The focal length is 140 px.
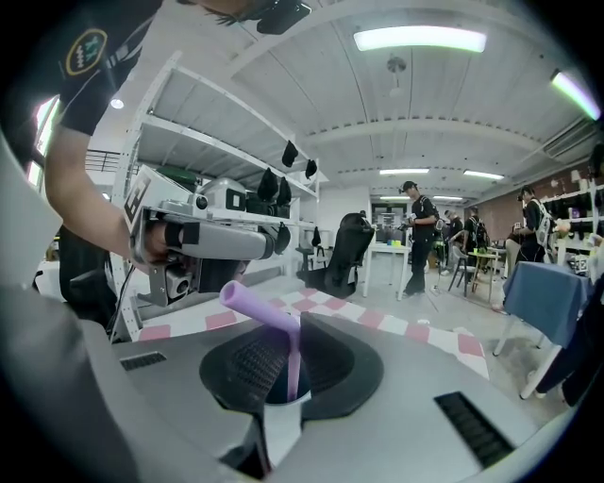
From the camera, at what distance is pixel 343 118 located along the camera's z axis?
192.3cm

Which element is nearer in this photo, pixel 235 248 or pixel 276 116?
pixel 235 248

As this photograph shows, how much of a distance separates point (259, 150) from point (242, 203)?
87.5 centimetres

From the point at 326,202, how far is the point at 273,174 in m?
4.206

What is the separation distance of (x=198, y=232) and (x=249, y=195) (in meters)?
1.161

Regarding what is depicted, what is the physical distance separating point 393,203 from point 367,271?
3.929m

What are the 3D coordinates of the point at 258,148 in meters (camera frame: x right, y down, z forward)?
(-0.487, -1.063, 1.427)

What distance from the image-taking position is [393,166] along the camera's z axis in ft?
10.485

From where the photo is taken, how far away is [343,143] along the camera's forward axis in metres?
2.607

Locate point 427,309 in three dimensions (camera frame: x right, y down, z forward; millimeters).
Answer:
(1555, 843, 1320)

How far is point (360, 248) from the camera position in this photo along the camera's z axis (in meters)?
1.240

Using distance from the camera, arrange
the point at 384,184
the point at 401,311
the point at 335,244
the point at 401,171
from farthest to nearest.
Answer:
the point at 384,184 → the point at 401,171 → the point at 401,311 → the point at 335,244

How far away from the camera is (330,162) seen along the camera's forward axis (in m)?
3.500

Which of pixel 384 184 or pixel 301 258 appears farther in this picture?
pixel 384 184

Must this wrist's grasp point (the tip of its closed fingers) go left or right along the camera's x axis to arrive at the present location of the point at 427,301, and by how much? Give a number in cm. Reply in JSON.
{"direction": "right", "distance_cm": 178.1}

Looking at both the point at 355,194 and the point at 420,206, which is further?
the point at 355,194

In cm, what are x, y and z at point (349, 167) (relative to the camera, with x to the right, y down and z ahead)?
(139.4, -212.1, 369.3)

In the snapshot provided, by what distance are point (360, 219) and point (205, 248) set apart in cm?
124.1

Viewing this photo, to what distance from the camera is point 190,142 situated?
2.021 ft

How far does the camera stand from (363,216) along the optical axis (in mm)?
1185

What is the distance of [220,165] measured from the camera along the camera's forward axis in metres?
1.004

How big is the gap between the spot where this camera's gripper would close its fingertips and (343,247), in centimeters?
111.6

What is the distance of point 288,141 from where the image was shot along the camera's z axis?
1278mm

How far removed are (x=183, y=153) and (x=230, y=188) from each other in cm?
43.2

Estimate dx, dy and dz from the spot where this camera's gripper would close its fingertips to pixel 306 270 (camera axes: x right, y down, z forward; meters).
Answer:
(0.064, 0.247, 1.367)

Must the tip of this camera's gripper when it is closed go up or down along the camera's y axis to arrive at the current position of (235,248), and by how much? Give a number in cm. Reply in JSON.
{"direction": "up", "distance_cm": 4.7}

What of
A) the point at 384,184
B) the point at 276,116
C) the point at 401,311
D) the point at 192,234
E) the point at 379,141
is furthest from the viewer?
the point at 384,184
